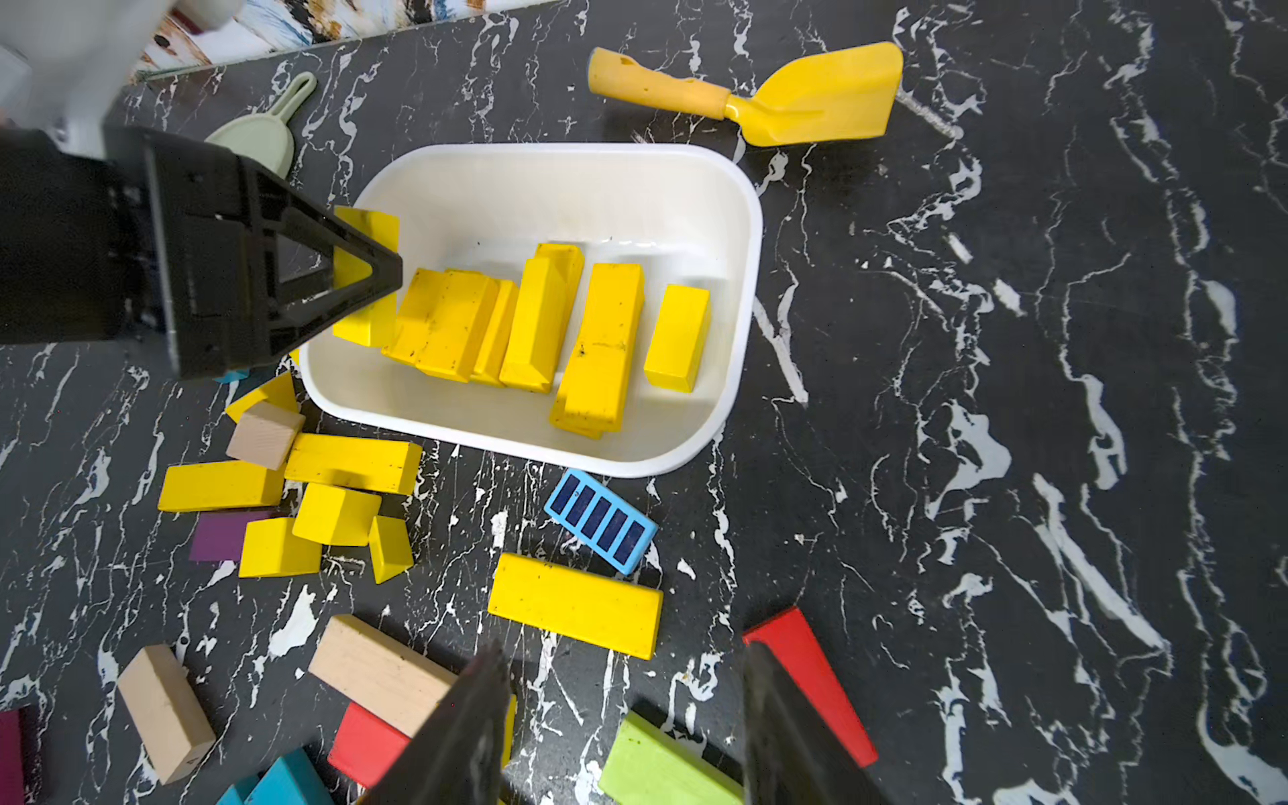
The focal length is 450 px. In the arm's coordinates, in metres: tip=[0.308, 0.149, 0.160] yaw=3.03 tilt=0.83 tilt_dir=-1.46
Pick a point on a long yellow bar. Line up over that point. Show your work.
Long yellow bar: at (601, 610)
Going straight down, the gripper lands at: (694, 614)
Gap right in the picture ≈ -0.044 m
Gap up in the picture ≈ 0.001 m
Picture right, in the arm's axes = (cos(yaw), sin(yaw)) = (cos(3.03), sin(3.03)) = (-0.994, 0.111)
Picture up, in the arm's axes = (-sin(yaw), cos(yaw)) = (-0.111, -0.994)
Move = gap right × picture right + gap up × picture up = -0.044 × (-0.994, 0.111) + 0.001 × (-0.111, -0.994) = (0.044, -0.006) m
Target = tip + move = (0.308, 0.149) + (0.044, -0.006) = (0.352, 0.143) m
Distance to move = √(0.044² + (-0.006)²) = 0.044 m
Lined up already (within 0.02 m)? 0.044 ≥ 0.02, so no
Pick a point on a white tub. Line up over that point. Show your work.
White tub: at (659, 208)
Going straight down, the gripper lands at: (694, 614)
Gap right in the picture ≈ -0.008 m
Gap up in the picture ≈ 0.209 m
Picture right, in the arm's axes = (cos(yaw), sin(yaw)) = (cos(3.03), sin(3.03)) = (-0.994, 0.111)
Picture up, in the arm's axes = (-sin(yaw), cos(yaw)) = (-0.111, -0.994)
Move = gap right × picture right + gap up × picture up = -0.008 × (-0.994, 0.111) + 0.209 × (-0.111, -0.994) = (-0.015, -0.209) m
Target = tip + move = (0.308, 0.149) + (-0.015, -0.209) = (0.293, -0.060) m
Distance to move = √((-0.015)² + (-0.209)²) = 0.210 m
Lined up already (within 0.02 m)? 0.210 ≥ 0.02, so no
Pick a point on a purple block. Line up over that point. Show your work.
Purple block: at (221, 526)
Going straight down, the gripper lands at: (694, 614)
Gap right in the picture ≈ -0.306 m
Gap up in the picture ≈ 0.042 m
Picture right, in the arm's axes = (cos(yaw), sin(yaw)) = (cos(3.03), sin(3.03)) = (-0.994, 0.111)
Picture up, in the arm's axes = (-sin(yaw), cos(yaw)) = (-0.111, -0.994)
Move = gap right × picture right + gap up × picture up = -0.306 × (-0.994, 0.111) + 0.042 × (-0.111, -0.994) = (0.300, -0.076) m
Target = tip + move = (0.308, 0.149) + (0.300, -0.076) = (0.608, 0.073) m
Distance to move = √(0.300² + (-0.076)²) = 0.309 m
Lined up already (within 0.02 m)? 0.309 ≥ 0.02, so no
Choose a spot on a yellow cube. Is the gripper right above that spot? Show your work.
Yellow cube: at (681, 328)
Going straight down, the gripper lands at: (694, 614)
Gap right in the picture ≈ 0.002 m
Gap up in the picture ≈ 0.137 m
Picture right, in the arm's axes = (cos(yaw), sin(yaw)) = (cos(3.03), sin(3.03)) = (-0.994, 0.111)
Picture up, in the arm's axes = (-sin(yaw), cos(yaw)) = (-0.111, -0.994)
Move = gap right × picture right + gap up × picture up = 0.002 × (-0.994, 0.111) + 0.137 × (-0.111, -0.994) = (-0.017, -0.136) m
Target = tip + move = (0.308, 0.149) + (-0.017, -0.136) = (0.291, 0.013) m
Distance to move = √((-0.017)² + (-0.136)²) = 0.137 m
Lined up (within 0.02 m)? 0.137 ≥ 0.02, so no
